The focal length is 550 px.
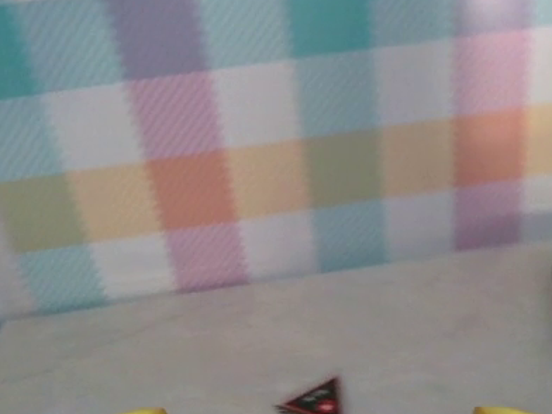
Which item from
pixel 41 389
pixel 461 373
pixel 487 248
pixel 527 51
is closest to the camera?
pixel 461 373

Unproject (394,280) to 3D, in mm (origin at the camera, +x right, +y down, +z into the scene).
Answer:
(139, 86, 632)

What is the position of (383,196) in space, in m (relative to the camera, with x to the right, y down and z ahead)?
(0.129, -0.012, 0.656)

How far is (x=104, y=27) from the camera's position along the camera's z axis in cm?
57.2

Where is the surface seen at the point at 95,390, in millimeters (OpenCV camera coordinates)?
(-174, 178, 538)

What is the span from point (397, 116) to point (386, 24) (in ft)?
0.33

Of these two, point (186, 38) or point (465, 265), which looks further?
point (465, 265)

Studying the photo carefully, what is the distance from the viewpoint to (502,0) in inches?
22.73

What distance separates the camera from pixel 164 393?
519 millimetres

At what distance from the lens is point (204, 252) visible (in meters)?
0.67

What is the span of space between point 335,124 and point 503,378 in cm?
31.6

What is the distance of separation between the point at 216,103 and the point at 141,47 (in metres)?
0.09

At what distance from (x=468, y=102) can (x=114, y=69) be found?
0.39 meters

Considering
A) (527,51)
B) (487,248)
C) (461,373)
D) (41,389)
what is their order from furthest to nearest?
1. (487,248)
2. (527,51)
3. (41,389)
4. (461,373)

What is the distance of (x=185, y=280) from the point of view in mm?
685

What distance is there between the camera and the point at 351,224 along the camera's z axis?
2.193ft

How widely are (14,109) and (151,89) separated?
14.3 centimetres

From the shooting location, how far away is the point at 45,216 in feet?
2.12

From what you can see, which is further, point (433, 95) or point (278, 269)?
point (278, 269)

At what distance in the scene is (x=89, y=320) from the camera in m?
0.65

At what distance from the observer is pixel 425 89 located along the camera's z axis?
610 mm

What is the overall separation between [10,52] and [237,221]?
291 millimetres

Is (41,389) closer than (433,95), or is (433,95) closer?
(41,389)
